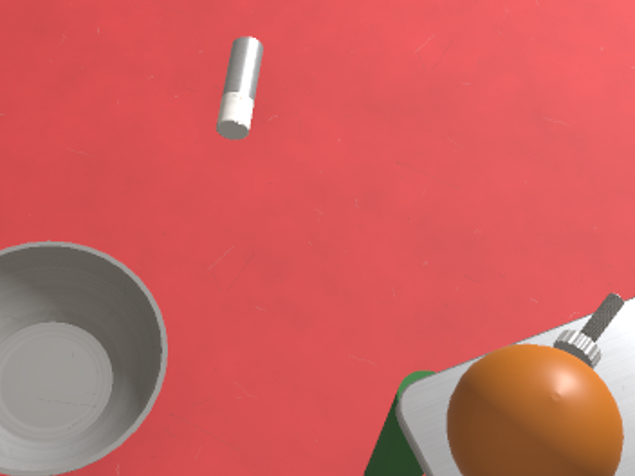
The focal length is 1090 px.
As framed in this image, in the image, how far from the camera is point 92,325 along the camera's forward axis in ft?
2.006

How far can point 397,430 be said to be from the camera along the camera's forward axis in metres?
0.506

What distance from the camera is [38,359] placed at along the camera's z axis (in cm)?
60.2

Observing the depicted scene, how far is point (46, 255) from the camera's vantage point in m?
0.598

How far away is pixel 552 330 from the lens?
0.517 m
